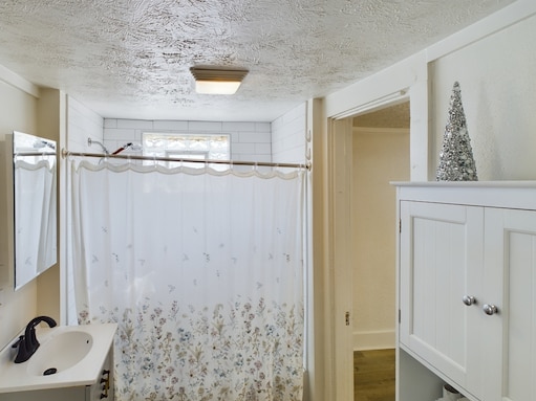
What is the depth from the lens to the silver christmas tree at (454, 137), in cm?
115.6
